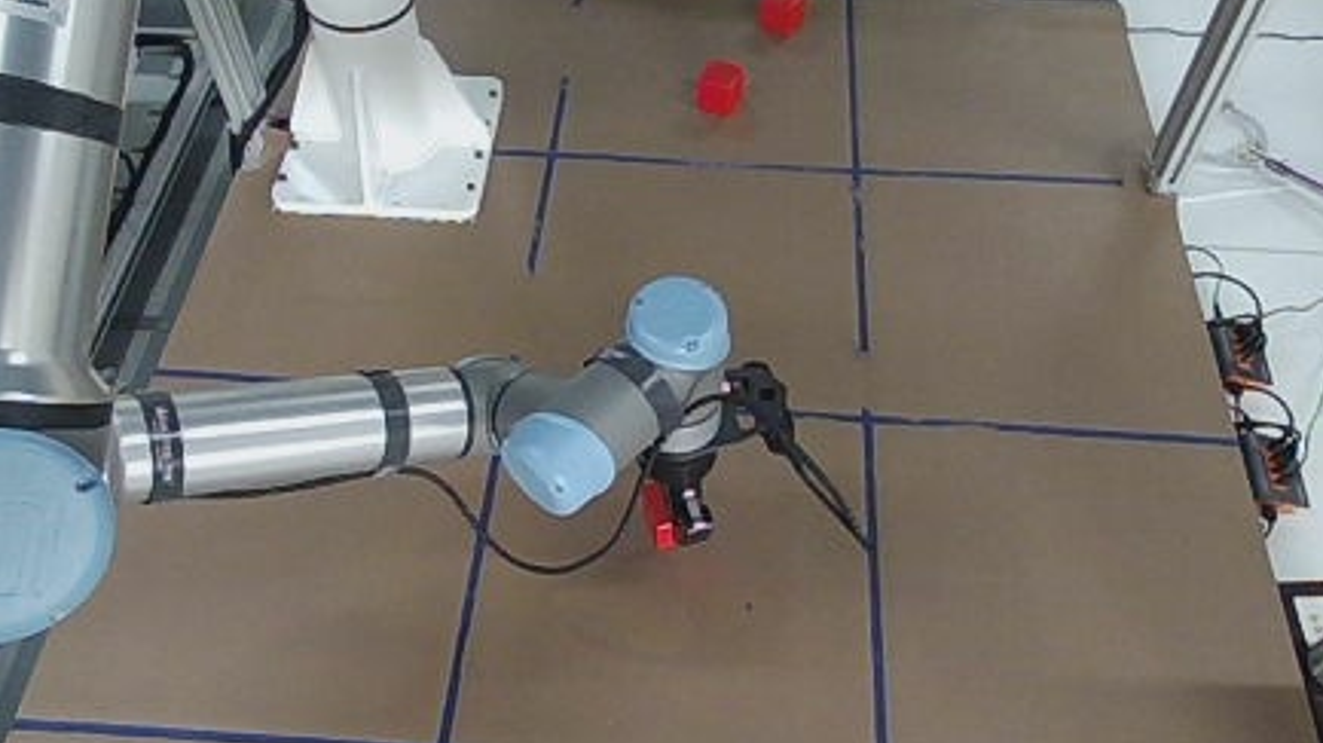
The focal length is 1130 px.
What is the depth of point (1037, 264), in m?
1.37
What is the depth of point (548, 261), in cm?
137.5
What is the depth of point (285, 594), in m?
1.12
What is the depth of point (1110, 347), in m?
1.30
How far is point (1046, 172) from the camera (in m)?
1.46
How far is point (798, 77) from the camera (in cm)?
157.5
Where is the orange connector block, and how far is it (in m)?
(1238, 337), 1.387 m
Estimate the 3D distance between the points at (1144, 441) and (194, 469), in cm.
95.7
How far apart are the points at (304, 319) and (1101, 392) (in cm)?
91.6
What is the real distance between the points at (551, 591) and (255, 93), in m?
0.77
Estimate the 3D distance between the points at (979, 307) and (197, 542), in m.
0.91
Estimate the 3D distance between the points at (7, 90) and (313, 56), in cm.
87.8
